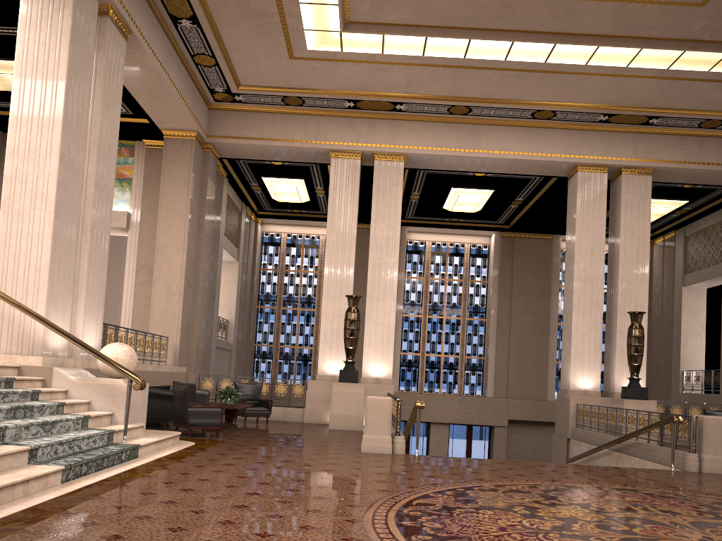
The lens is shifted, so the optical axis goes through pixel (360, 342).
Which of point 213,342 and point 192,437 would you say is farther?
point 213,342

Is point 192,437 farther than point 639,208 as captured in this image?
No

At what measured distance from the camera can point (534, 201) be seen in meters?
17.9

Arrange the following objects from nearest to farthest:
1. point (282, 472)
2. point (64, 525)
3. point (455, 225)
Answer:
point (64, 525)
point (282, 472)
point (455, 225)

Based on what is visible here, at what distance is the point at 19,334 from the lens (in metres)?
7.87

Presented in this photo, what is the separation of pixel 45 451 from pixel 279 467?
241cm

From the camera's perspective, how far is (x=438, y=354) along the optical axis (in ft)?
70.9

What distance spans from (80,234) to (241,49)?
5.45 meters

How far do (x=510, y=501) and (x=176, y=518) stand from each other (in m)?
3.03

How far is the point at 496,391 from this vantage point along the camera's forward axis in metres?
20.9

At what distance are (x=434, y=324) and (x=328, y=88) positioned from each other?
33.1 feet

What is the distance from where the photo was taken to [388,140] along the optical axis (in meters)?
14.4

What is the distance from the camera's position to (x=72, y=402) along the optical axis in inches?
287

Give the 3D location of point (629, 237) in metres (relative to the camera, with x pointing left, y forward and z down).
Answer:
(-6.24, 14.42, -2.43)

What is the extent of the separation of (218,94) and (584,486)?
37.8 feet

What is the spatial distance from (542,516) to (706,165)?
41.1 feet

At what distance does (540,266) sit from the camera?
69.4 ft

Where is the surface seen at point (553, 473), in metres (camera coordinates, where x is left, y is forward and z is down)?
(-2.43, 7.86, 1.66)

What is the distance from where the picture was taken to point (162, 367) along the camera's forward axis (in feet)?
41.0

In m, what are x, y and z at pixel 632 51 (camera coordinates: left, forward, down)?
(-4.96, 11.37, -5.31)

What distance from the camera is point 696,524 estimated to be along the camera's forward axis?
5191 mm

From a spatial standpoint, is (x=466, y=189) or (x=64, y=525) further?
(x=466, y=189)

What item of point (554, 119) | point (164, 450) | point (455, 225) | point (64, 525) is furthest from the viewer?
point (455, 225)
